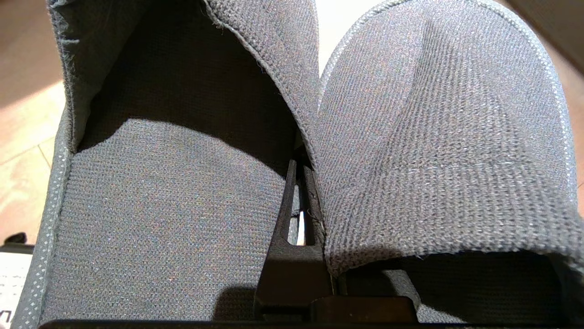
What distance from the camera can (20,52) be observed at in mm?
687

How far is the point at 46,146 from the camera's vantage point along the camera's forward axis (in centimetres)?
63.7

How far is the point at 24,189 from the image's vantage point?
0.612 meters

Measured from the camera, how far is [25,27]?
70.3 centimetres

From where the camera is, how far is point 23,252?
1.176 feet

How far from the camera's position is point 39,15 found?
2.330 feet
